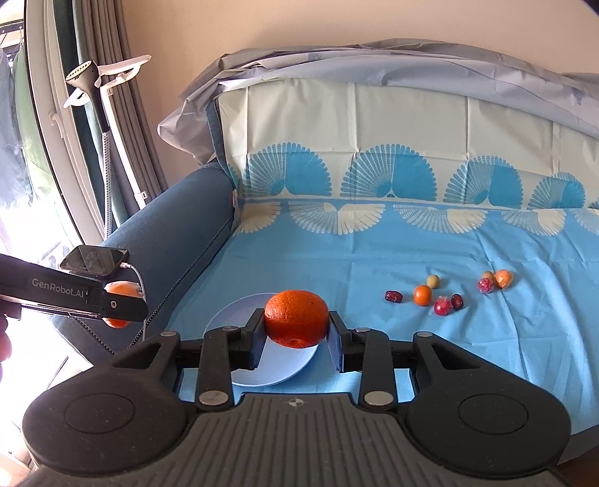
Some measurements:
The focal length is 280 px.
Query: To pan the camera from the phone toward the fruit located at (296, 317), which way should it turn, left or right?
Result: Right.
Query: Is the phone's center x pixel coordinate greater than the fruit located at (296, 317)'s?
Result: No.
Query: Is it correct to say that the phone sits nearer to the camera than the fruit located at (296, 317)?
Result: No.
